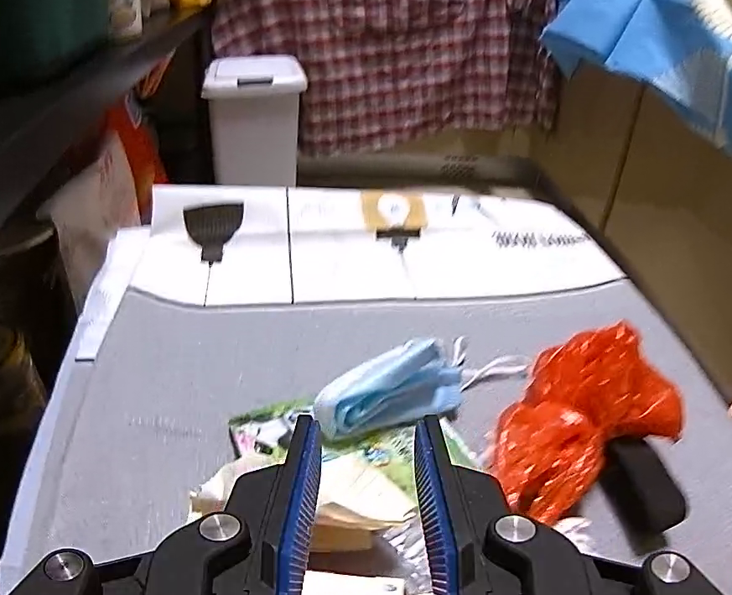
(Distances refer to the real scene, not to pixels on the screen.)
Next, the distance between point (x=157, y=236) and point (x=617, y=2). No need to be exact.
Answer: 822 millimetres
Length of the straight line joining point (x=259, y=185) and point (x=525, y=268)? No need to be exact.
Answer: 688 millimetres
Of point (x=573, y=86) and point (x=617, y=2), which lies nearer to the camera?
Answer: point (x=617, y=2)
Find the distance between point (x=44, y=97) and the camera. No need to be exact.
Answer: 329 millimetres
